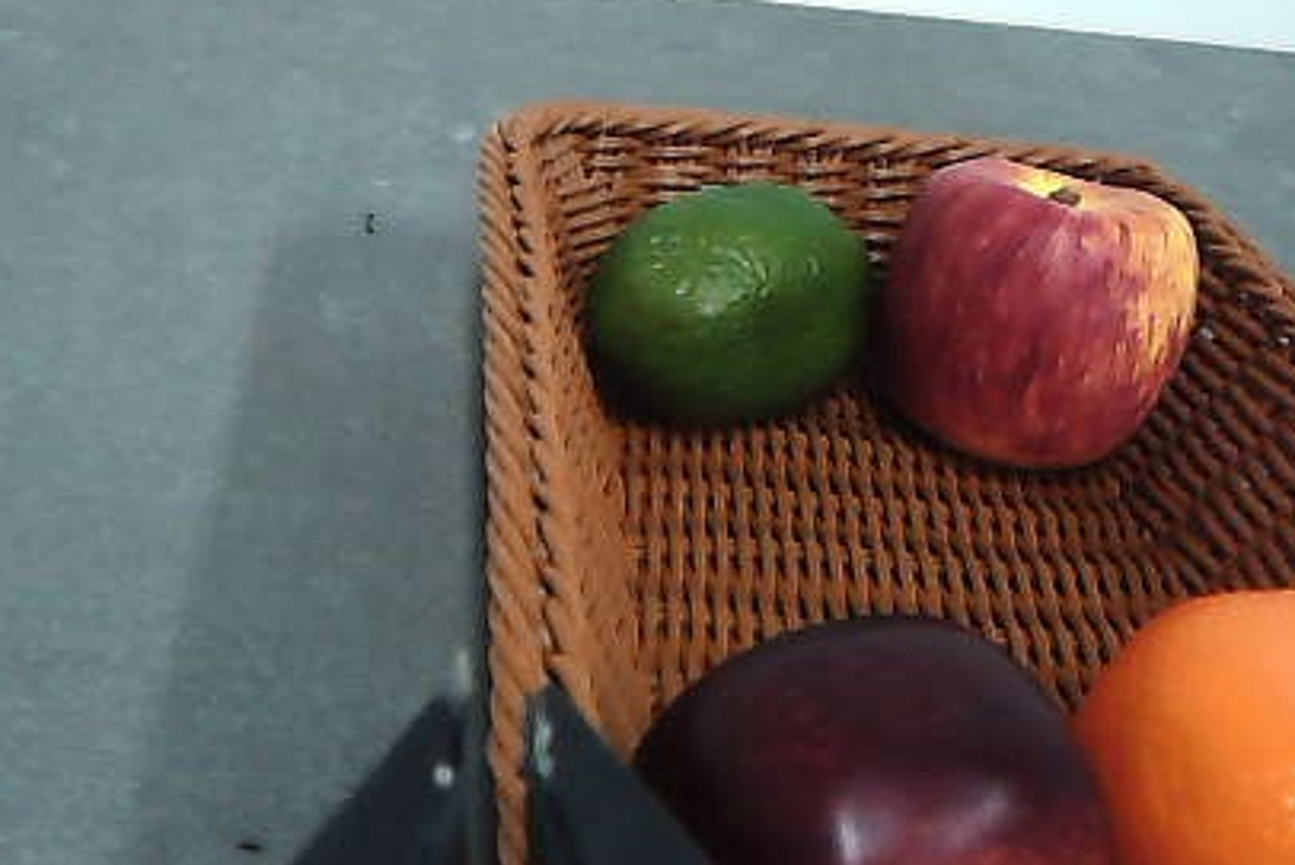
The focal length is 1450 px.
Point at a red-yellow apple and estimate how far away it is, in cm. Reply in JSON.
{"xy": [1035, 311], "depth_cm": 32.8}
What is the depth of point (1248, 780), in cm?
20.8
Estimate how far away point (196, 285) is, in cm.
42.5
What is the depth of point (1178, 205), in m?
0.387
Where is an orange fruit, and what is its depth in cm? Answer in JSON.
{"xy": [1290, 742], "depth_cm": 21.0}
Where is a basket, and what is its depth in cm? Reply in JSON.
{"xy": [652, 550], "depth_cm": 32.2}
